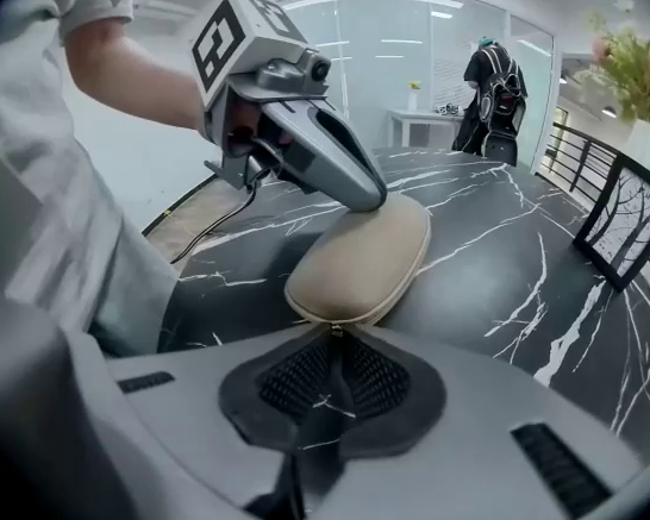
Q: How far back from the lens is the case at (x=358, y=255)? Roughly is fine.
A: 13 cm
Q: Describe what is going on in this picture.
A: Someone holding a grey gripper device with a black-and-white marker cube on it reaches for a tan case on a black marble-patterned table, while a person with a backpack stands in the background.
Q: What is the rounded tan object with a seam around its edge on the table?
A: It is a small zip-up case, like one for glasses.
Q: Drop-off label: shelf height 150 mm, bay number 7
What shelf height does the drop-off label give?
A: The label gives a shelf height of 150 mm.
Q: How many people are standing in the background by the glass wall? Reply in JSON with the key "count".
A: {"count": 1}
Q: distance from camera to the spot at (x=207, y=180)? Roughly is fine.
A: 269 cm
